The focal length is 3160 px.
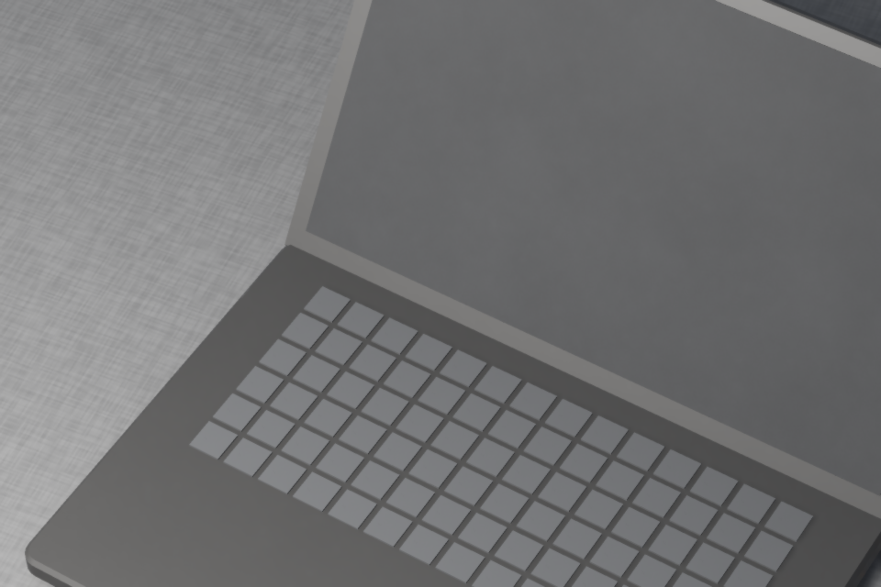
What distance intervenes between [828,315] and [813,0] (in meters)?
0.289

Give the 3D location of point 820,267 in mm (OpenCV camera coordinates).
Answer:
(169, -12, 1401)

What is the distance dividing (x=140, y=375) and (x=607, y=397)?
0.221 meters

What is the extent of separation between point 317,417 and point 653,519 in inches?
6.45

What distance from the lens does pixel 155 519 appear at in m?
1.420

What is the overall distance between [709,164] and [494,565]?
204mm

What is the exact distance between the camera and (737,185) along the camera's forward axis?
1412mm

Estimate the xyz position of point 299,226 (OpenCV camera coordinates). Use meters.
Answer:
(-0.068, -0.032, 1.520)

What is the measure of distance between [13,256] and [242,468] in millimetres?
185

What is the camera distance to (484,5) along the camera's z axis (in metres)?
1.453

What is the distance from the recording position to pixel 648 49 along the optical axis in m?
1.419

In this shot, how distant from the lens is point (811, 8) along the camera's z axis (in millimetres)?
1637

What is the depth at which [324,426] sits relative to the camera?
4.758 feet

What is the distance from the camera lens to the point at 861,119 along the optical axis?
138.0 cm

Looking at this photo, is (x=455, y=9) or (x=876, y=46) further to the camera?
(x=455, y=9)

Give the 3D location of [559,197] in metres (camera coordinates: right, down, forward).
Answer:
(0.055, -0.044, 1.453)

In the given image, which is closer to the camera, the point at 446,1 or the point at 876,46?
the point at 876,46

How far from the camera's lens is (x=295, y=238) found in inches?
59.93

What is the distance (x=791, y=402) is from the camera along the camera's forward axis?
1.420m

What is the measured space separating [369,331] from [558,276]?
9.5cm
